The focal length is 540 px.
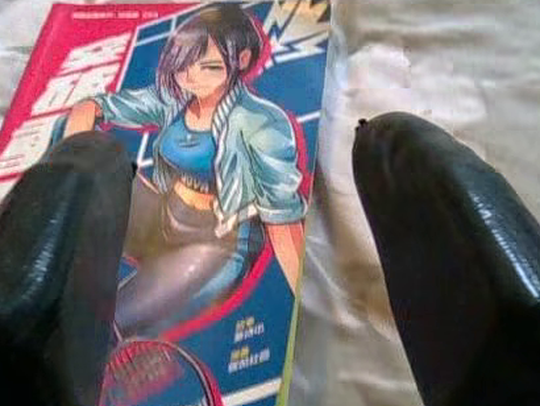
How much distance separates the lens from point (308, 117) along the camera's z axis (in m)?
0.22

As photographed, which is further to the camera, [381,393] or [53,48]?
[53,48]

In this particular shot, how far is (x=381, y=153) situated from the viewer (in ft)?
0.29

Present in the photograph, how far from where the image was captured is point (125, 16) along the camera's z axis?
0.26m

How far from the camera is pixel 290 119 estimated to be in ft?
0.73

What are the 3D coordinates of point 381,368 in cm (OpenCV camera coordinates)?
(3.8, 5.8, 18.4)

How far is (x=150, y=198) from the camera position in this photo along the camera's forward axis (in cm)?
20.9

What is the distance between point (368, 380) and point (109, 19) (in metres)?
0.21

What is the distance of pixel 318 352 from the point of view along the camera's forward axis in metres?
0.19

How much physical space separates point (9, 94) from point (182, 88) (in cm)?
9.0

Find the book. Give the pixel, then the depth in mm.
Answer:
(196, 210), 204 mm

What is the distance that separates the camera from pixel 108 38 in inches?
10.12

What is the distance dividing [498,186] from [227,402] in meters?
0.12

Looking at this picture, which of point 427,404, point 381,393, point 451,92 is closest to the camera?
point 427,404

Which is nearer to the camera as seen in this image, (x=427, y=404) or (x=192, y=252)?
(x=427, y=404)

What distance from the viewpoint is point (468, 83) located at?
24.3 centimetres

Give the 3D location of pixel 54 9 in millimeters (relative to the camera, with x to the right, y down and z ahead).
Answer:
(-111, -99, 271)

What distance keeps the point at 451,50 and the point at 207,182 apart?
13.3 cm
